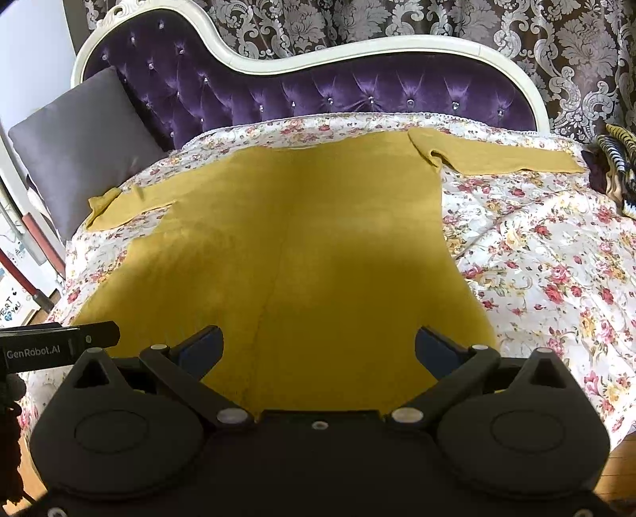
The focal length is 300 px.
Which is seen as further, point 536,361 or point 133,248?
point 133,248

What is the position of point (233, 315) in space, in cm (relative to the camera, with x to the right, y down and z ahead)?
(-7.9, 5.0, 25.5)

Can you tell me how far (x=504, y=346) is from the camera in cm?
18.6

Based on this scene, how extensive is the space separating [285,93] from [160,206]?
1.388 feet

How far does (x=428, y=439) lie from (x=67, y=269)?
77.0 cm

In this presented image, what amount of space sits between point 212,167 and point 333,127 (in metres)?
0.266

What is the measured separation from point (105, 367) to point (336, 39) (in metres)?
0.779

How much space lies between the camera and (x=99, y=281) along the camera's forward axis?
302 millimetres

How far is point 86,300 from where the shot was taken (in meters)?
0.277

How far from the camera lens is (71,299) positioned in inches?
11.16

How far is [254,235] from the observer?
0.347 m

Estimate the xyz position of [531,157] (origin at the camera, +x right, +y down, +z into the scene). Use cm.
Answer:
(38.9, -19.2, 42.3)

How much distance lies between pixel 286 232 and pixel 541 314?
0.288m

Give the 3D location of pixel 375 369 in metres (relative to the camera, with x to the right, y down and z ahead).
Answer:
(0.040, 0.080, 0.205)

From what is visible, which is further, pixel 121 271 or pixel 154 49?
pixel 154 49

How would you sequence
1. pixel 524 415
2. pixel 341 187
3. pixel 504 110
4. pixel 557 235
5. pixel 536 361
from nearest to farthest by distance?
pixel 524 415, pixel 536 361, pixel 557 235, pixel 341 187, pixel 504 110

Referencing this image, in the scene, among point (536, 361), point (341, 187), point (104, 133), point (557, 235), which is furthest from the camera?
point (104, 133)

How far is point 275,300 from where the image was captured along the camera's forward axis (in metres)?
0.267

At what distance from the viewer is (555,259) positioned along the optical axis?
260 millimetres

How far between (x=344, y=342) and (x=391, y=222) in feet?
0.533

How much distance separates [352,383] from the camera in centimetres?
19.7

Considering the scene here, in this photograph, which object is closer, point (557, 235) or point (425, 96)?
point (557, 235)

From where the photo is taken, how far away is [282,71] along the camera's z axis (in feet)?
2.087
